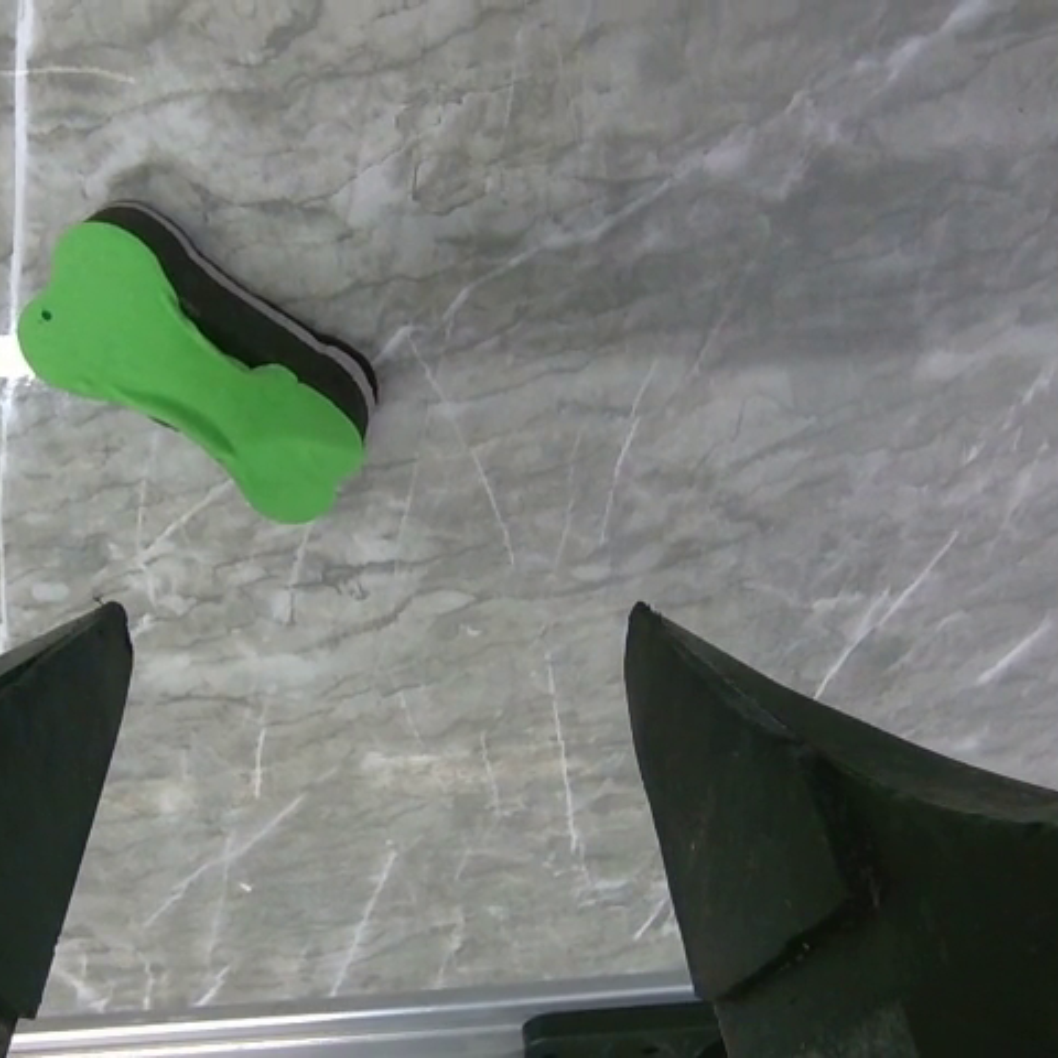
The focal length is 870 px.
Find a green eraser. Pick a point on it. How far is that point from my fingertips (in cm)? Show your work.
Where the fingertips would meet: at (372, 632), depth ≈ 14.9 cm
Green eraser: at (199, 364), depth ≈ 17.2 cm
Forward = object depth - fingertip depth = 17.2 - 14.9 = 2.3 cm
Right of the fingertips ≈ -3.5 cm
Down from the fingertips ≈ -5.0 cm
Straight-line distance = √(forward² + right² + down²) = √(2.3² + (-3.5)² + (-5.0)²) = 6.5 cm
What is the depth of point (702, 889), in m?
0.110
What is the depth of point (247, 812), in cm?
27.6
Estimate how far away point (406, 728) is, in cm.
25.7
